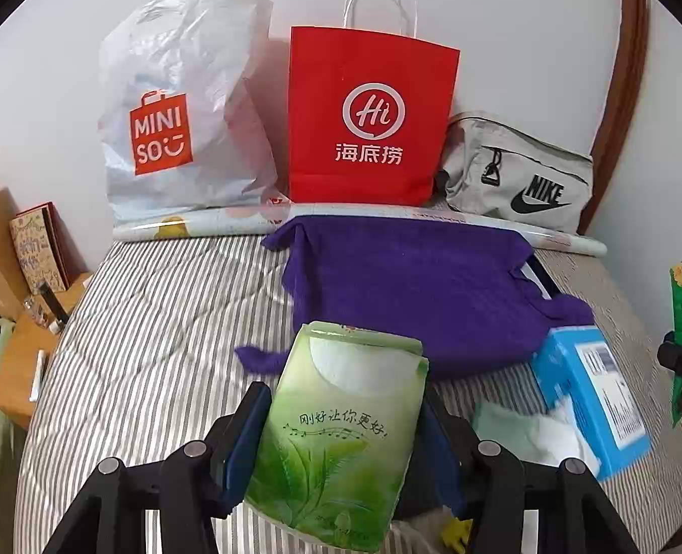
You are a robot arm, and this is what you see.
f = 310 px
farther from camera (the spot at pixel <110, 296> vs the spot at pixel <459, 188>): spot at pixel <459, 188>
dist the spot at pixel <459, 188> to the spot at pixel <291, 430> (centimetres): 49.4
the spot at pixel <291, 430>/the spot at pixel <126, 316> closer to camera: spot at pixel <291, 430>
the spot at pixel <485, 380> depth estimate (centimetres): 26.7
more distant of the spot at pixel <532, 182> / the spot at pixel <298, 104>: spot at pixel <532, 182>
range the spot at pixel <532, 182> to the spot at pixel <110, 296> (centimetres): 63.9
